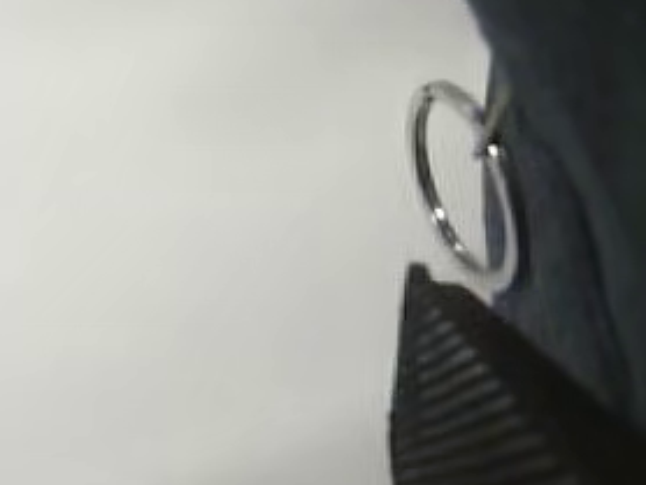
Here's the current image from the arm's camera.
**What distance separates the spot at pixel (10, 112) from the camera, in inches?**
Roughly 9.7 in.

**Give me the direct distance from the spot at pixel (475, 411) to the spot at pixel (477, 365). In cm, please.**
Roughly 0.5 cm.

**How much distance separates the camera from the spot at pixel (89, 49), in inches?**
Roughly 10.1 in.

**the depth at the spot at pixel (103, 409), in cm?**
Roughly 20.7 cm.

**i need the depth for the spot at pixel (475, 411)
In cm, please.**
Roughly 10.0 cm.

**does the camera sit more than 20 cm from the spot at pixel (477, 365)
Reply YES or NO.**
NO.

